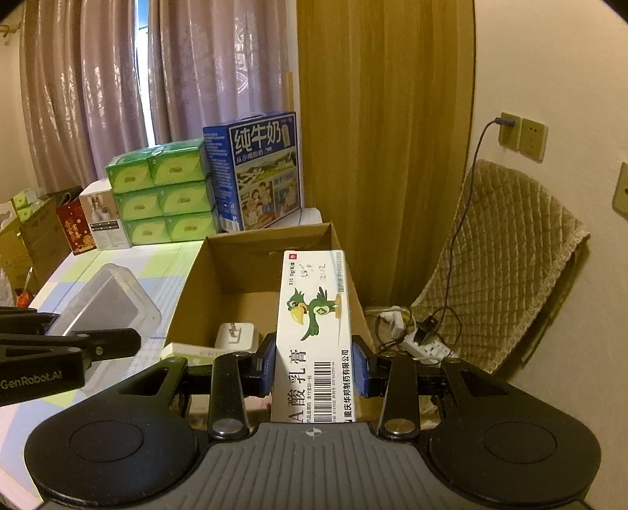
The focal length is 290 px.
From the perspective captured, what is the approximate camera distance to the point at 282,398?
0.116 metres

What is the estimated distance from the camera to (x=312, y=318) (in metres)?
0.143

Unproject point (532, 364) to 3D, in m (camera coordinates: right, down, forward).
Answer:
(0.552, 0.234, 0.559)

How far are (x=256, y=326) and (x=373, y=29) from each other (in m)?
0.751

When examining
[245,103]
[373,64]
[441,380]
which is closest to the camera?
[441,380]

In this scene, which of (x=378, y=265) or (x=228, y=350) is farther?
(x=378, y=265)

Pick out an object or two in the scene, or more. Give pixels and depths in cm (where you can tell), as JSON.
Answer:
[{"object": "clear case", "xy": [106, 302]}, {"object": "padded chair", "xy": [502, 267], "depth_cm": 58.8}, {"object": "green parrot", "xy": [313, 330], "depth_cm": 13.9}, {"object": "small white box", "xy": [188, 351]}, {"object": "white charger", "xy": [236, 336], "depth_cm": 42.0}]

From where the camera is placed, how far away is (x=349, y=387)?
0.391 ft

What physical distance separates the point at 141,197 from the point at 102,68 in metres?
1.319

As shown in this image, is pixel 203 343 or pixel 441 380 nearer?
pixel 441 380

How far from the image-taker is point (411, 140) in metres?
0.743

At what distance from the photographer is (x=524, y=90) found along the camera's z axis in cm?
45.9

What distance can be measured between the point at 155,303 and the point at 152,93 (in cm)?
132.6

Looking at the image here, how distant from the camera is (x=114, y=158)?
1.956ft

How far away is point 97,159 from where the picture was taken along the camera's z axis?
1.342 metres

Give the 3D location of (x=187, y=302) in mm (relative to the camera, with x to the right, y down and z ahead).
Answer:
(-164, 40, 359)

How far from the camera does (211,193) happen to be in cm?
66.0

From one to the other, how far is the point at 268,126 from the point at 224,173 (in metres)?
0.154
